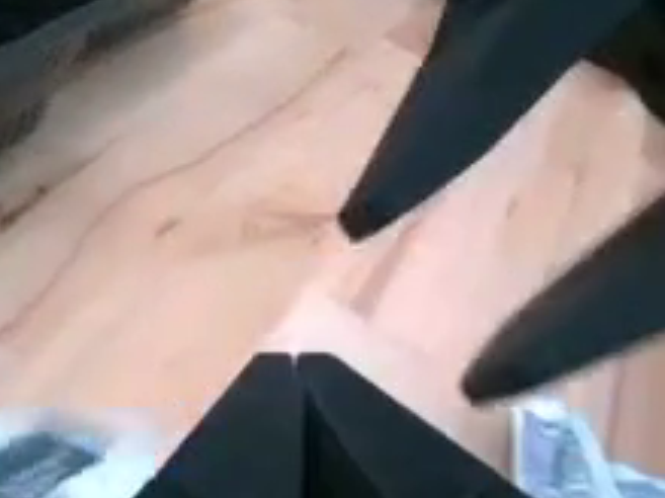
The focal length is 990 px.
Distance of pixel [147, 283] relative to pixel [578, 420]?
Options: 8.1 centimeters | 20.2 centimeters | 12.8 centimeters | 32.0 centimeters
12.8 centimeters
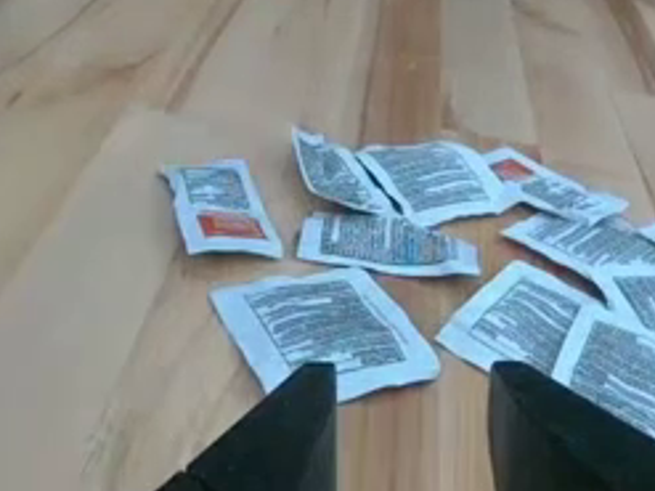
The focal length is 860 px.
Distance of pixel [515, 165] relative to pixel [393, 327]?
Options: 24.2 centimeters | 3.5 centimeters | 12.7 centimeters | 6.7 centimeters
12.7 centimeters
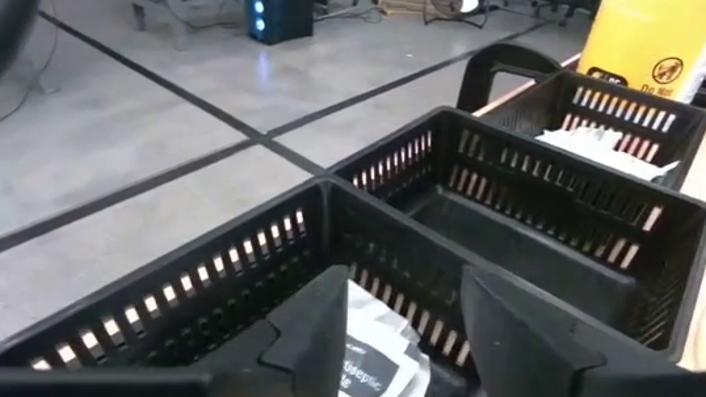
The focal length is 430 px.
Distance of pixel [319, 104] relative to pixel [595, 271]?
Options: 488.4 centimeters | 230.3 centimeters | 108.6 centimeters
230.3 centimeters
